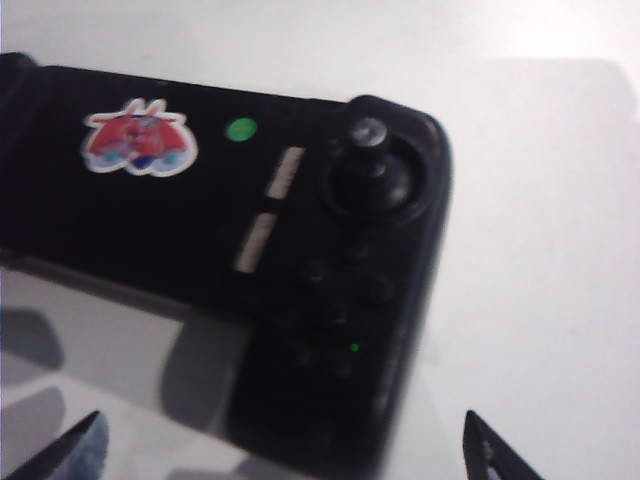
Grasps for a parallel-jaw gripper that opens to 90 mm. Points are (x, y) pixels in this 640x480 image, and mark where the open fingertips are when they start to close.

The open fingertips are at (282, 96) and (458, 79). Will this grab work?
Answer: No

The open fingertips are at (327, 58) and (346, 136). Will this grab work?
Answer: No

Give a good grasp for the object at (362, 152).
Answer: [[328, 221], [411, 105]]

